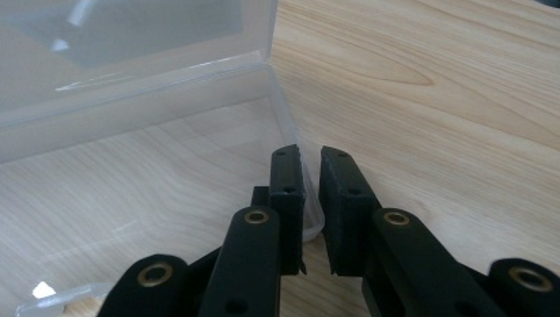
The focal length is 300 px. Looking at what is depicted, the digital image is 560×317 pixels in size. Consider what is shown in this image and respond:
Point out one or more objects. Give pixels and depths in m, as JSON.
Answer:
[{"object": "box", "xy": [128, 173], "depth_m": 0.125}]

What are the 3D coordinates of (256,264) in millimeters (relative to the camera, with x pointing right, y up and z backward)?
(-5, -20, -57)

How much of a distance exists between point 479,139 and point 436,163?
0.024 metres

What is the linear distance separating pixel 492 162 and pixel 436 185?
2.7cm

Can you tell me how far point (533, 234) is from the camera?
11.1 centimetres

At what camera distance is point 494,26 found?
0.155 metres

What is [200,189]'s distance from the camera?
0.121 m

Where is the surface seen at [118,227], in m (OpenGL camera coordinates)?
(-0.063, -0.027, -0.115)

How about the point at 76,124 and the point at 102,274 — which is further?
the point at 76,124

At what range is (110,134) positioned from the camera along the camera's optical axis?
0.125 metres

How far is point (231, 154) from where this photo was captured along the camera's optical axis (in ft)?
0.418

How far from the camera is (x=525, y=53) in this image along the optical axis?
147 millimetres

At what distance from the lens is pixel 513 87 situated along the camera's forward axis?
0.139 m

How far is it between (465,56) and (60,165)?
7.74 inches

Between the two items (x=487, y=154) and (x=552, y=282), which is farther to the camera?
(x=487, y=154)

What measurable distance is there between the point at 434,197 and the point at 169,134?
115 millimetres

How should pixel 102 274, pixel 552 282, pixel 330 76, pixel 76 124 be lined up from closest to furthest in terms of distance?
pixel 552 282, pixel 102 274, pixel 76 124, pixel 330 76

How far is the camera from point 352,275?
0.261 ft
